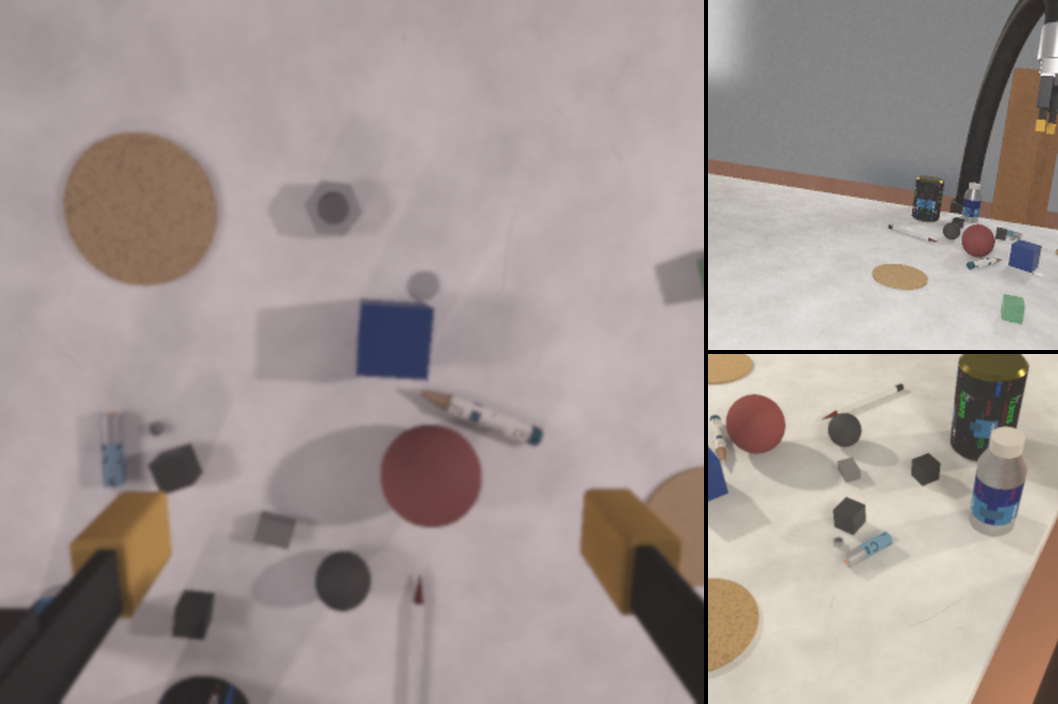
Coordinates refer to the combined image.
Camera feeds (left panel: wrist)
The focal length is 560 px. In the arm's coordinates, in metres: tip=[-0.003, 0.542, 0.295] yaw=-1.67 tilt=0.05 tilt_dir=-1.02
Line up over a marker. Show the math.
Marker: at (484, 417)
Spot straight below the gripper: (360, 354)
Offset right in the image: about 0.084 m
Offset up in the image: about -0.051 m
Image right, in the arm's axes = (cos(yaw), sin(yaw)) = (cos(-1.67), sin(-1.67)) = (-0.099, -0.995)
Image up, in the arm's axes = (-sin(yaw), cos(yaw)) = (0.995, -0.099)
Move = offset right * image right + offset up * image up = 0.084 * (-0.099, -0.995) + (-0.051) * (0.995, -0.099) = (-0.059, -0.079) m
New position = tip + move = (-0.003, 0.542) + (-0.059, -0.079) = (-0.062, 0.463) m
Distance to move = sqrt((-0.059)^2 + (-0.079)^2) = 0.099 m
Lined up before moving (within 0.02 m)? 0.099 >= 0.02, so no
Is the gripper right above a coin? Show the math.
Coin: at (425, 284)
Spot straight below the gripper: (360, 354)
Offset right in the image: about 0.045 m
Offset up in the image: about 0.040 m
Image right, in the arm's axes = (cos(yaw), sin(yaw)) = (cos(-1.67), sin(-1.67)) = (-0.099, -0.995)
Image up, in the arm's axes = (-sin(yaw), cos(yaw)) = (0.995, -0.099)
Move = offset right * image right + offset up * image up = 0.045 * (-0.099, -0.995) + 0.040 * (0.995, -0.099) = (0.035, -0.049) m
New position = tip + move = (-0.003, 0.542) + (0.035, -0.049) = (0.032, 0.493) m
Distance to move = sqrt(0.035^2 + (-0.049)^2) = 0.060 m
Lined up (within 0.02 m)? 0.060 >= 0.02, so no
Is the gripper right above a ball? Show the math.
Ball: at (431, 476)
Spot straight below the gripper: (360, 354)
Offset right in the image: about 0.041 m
Offset up in the image: about -0.071 m
Image right, in the arm's axes = (cos(yaw), sin(yaw)) = (cos(-1.67), sin(-1.67)) = (-0.099, -0.995)
Image up, in the arm's axes = (-sin(yaw), cos(yaw)) = (0.995, -0.099)
Move = offset right * image right + offset up * image up = 0.041 * (-0.099, -0.995) + (-0.071) * (0.995, -0.099) = (-0.075, -0.034) m
New position = tip + move = (-0.003, 0.542) + (-0.075, -0.034) = (-0.078, 0.508) m
Distance to move = sqrt((-0.075)^2 + (-0.034)^2) = 0.082 m
Lined up (within 0.02 m)? 0.082 >= 0.02, so no
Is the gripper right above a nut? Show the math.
Nut: at (321, 196)
Spot straight below the gripper: (360, 354)
Offset right in the image: about -0.023 m
Offset up in the image: about 0.096 m
Image right, in the arm's axes = (cos(yaw), sin(yaw)) = (cos(-1.67), sin(-1.67)) = (-0.099, -0.995)
Image up, in the arm's axes = (-sin(yaw), cos(yaw)) = (0.995, -0.099)
Move = offset right * image right + offset up * image up = -0.023 * (-0.099, -0.995) + 0.096 * (0.995, -0.099) = (0.098, 0.013) m
New position = tip + move = (-0.003, 0.542) + (0.098, 0.013) = (0.095, 0.555) m
Distance to move = sqrt(0.098^2 + 0.013^2) = 0.099 m
Lined up (within 0.02 m)? 0.099 >= 0.02, so no
